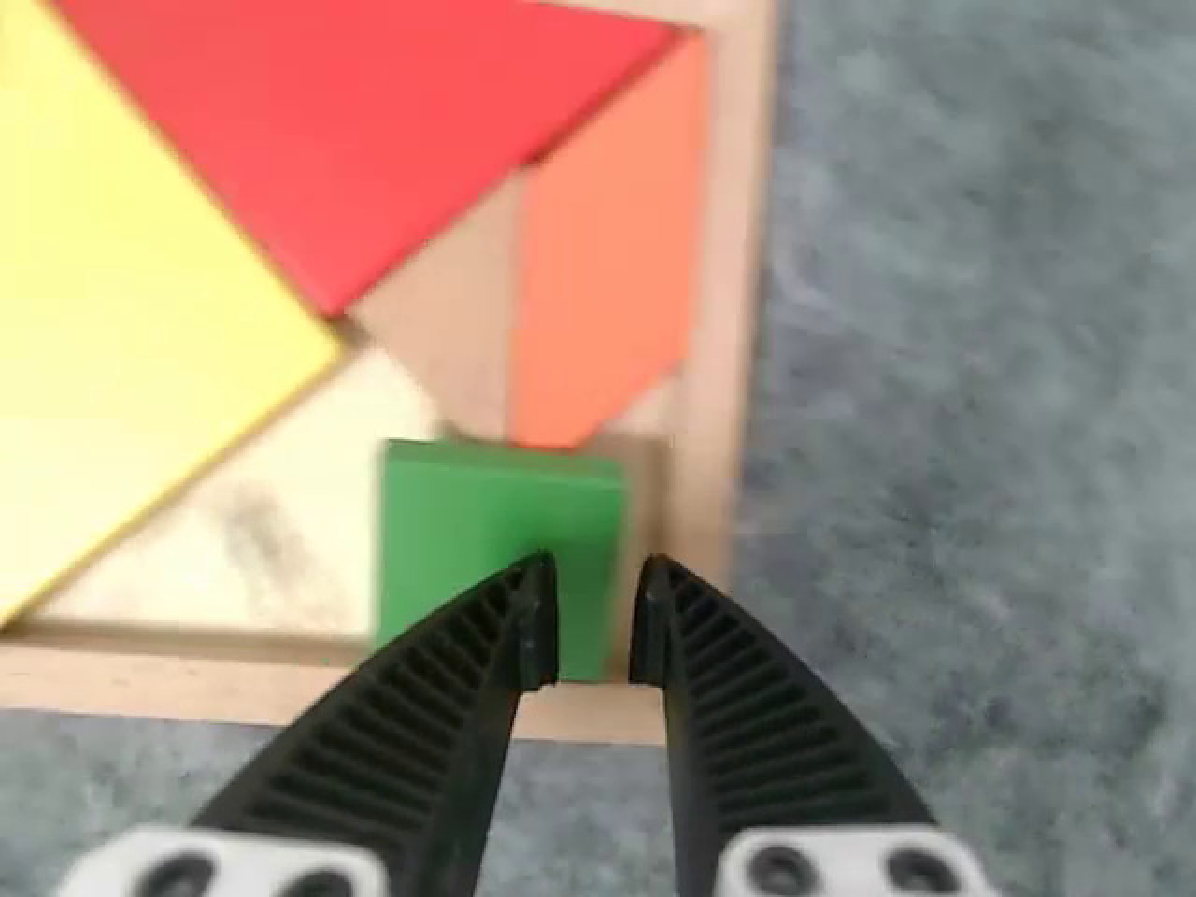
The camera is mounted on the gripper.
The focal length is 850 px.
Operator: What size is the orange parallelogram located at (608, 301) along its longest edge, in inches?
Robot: 2.1 inches.
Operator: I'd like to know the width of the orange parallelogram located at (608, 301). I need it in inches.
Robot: 1.1 inches.
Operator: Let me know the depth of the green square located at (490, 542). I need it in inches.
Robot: 5.2 inches.
